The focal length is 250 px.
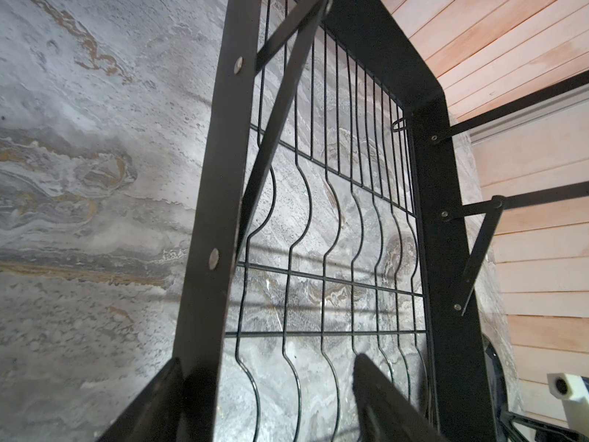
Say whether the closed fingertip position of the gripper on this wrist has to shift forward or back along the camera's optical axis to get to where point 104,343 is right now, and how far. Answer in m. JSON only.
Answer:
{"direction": "forward", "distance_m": 0.020}

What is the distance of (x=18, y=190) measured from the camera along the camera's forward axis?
0.331 ft

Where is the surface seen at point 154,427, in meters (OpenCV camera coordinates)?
(-0.039, 0.054, 0.064)

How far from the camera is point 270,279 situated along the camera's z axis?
0.610ft

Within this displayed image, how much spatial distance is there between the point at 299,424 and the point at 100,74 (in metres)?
0.252

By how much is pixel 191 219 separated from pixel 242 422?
124 millimetres

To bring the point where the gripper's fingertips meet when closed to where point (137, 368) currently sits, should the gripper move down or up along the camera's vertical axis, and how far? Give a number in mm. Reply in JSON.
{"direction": "down", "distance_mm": 18}

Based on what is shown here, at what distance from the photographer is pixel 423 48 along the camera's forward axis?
484 millimetres

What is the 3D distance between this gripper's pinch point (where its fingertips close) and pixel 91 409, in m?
0.089

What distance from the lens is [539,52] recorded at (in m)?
0.533

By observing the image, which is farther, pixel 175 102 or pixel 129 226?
pixel 175 102

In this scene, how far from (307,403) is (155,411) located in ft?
0.509

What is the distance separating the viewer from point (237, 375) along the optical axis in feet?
0.508

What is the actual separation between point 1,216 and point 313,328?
0.660 ft

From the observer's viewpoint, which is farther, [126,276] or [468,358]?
[468,358]

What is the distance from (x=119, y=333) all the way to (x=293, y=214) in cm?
14.4

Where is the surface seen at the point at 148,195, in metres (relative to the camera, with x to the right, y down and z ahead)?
(-0.087, -0.014, 0.139)

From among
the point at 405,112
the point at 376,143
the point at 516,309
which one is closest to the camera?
the point at 376,143

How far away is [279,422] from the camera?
169 mm

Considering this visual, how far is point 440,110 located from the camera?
1.103 feet

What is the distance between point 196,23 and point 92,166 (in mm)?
135

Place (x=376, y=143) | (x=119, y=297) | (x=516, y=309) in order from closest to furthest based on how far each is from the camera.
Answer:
(x=119, y=297)
(x=376, y=143)
(x=516, y=309)

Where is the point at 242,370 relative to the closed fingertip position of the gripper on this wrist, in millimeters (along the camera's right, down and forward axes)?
(-24, 39, 66)

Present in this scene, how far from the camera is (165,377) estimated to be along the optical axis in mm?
75

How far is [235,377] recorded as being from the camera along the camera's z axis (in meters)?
0.154

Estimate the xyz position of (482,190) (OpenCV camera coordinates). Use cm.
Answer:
(50.8, -7.7, 74.2)

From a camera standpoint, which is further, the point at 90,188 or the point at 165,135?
the point at 165,135
